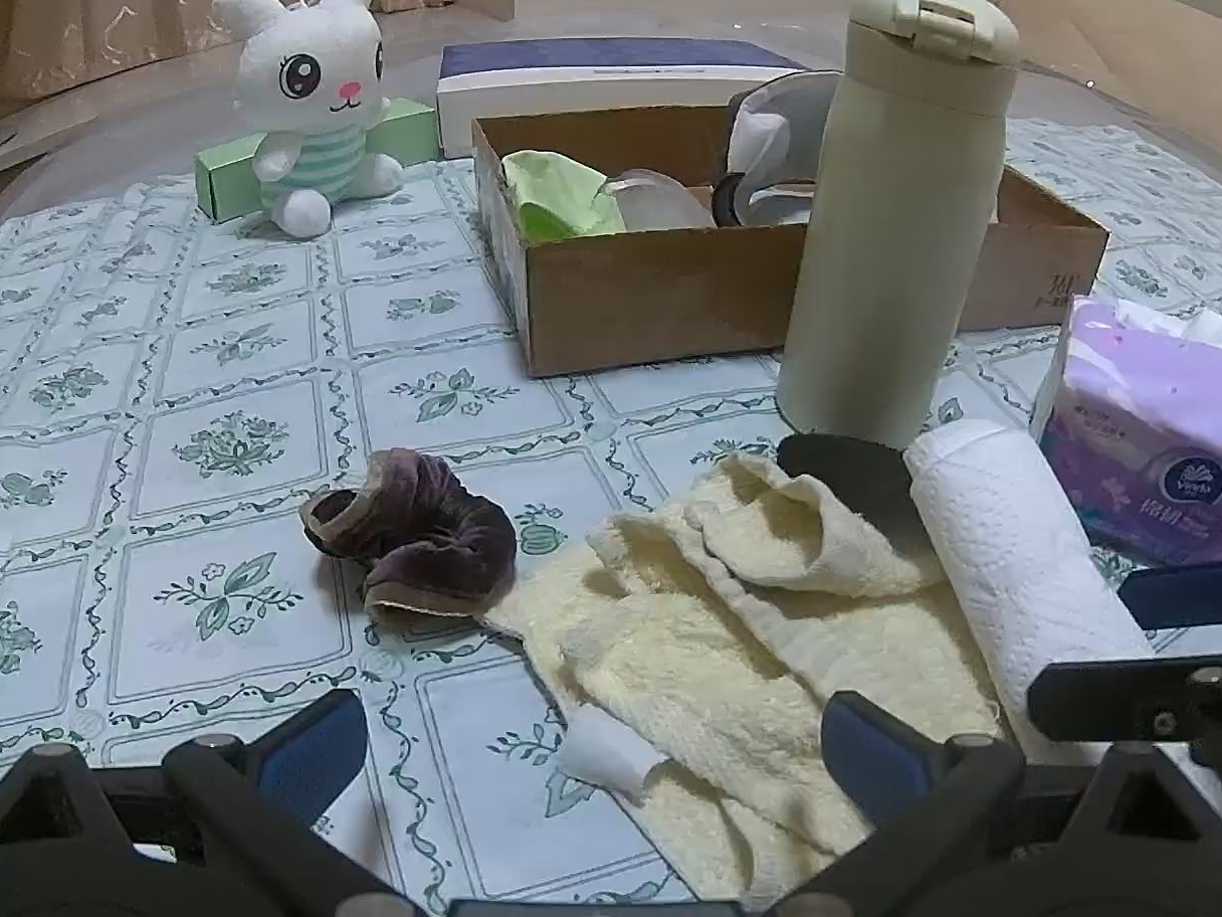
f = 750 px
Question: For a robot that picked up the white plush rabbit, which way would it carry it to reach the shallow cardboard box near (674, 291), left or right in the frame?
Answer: Right

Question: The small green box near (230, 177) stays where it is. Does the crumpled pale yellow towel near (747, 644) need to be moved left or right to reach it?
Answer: Left

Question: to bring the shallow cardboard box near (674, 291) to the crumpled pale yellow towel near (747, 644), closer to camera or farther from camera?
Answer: Closer

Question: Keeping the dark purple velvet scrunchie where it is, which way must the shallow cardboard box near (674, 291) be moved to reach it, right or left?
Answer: Left

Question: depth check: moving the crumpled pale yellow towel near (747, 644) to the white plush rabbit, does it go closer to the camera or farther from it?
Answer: Farther

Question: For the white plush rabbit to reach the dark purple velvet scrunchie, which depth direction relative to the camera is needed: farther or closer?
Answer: Closer

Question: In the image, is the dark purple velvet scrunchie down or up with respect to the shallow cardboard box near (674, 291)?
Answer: Down

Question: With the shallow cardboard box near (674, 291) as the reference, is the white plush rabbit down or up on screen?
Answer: Up

